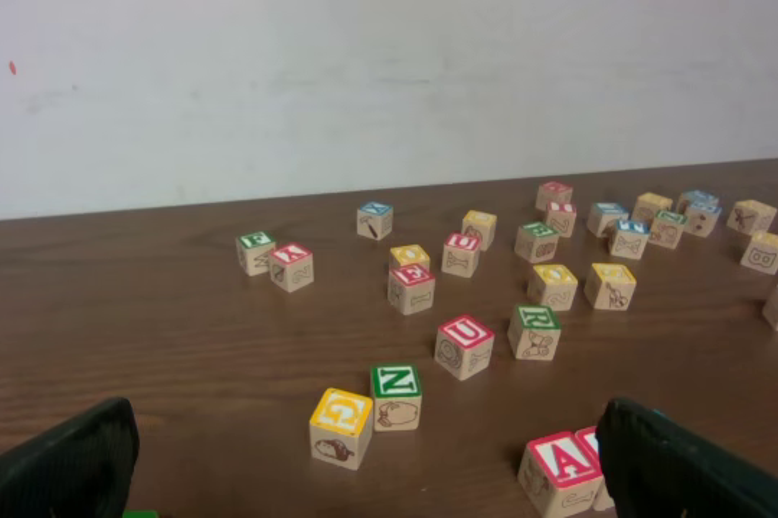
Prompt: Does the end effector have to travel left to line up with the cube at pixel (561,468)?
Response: no

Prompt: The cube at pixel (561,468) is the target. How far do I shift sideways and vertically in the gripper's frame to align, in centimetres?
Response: 10.4 cm right, 13.2 cm down

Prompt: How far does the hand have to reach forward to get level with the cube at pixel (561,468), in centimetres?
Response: 9.9 cm

